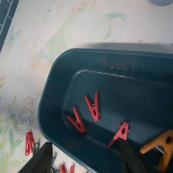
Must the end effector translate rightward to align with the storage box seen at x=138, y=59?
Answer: yes
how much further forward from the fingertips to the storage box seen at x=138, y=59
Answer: 8.9 centimetres
